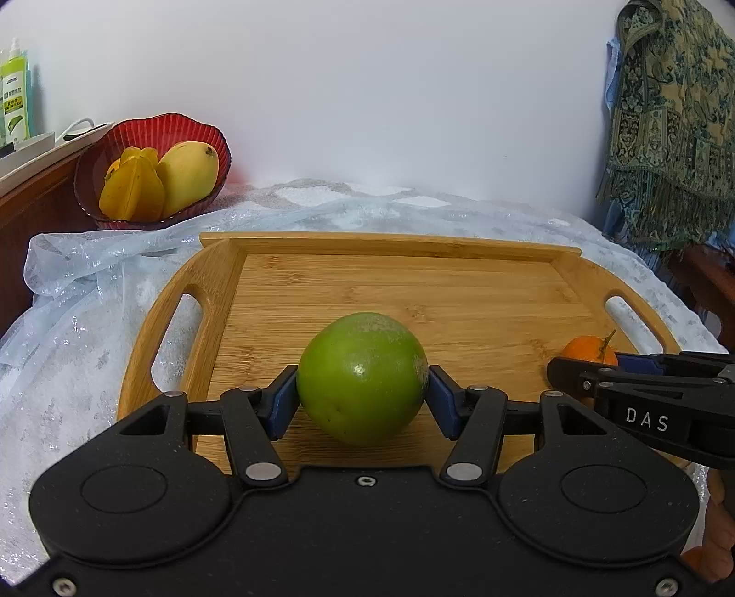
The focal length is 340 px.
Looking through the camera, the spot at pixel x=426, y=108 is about 19.9in away.
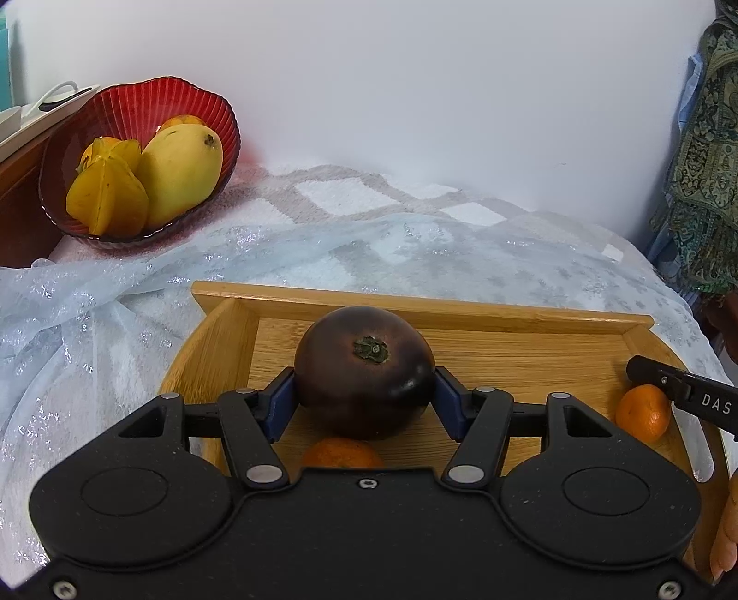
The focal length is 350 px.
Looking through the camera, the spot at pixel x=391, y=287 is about 10.3in away.
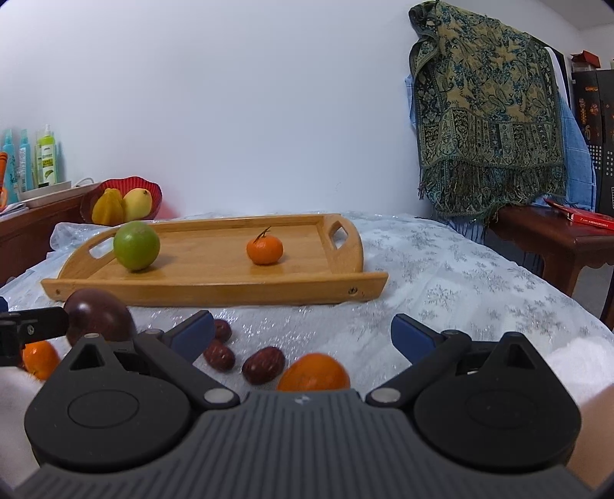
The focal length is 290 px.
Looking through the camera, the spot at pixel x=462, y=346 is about 3.0in away.
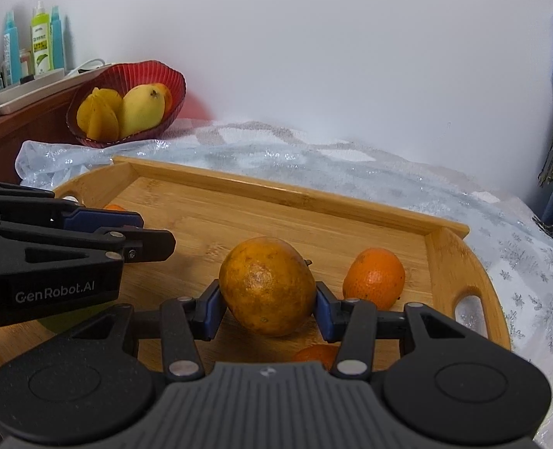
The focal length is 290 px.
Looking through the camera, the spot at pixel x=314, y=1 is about 14.8in away.
